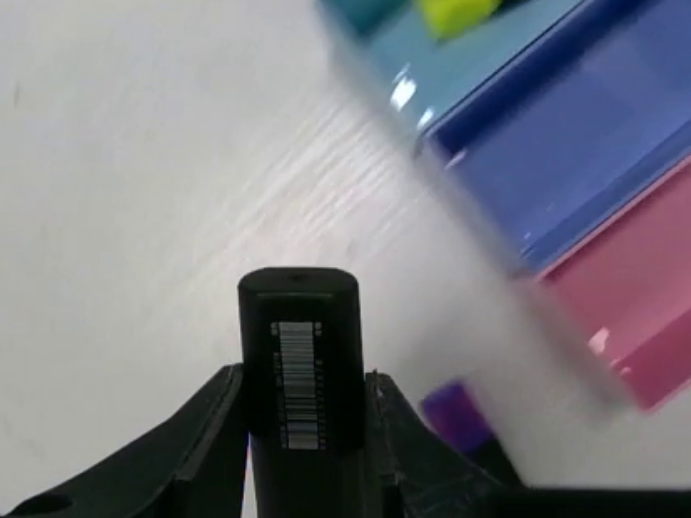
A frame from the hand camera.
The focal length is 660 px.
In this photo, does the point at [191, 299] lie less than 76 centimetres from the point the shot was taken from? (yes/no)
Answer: Yes.
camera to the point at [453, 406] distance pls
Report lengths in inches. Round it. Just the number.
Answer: 13
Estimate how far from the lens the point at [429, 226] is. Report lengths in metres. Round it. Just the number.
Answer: 0.35
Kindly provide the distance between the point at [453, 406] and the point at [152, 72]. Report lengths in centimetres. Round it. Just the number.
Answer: 24
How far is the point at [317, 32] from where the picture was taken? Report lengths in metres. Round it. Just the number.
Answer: 0.36
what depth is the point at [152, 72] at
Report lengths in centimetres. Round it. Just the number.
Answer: 36
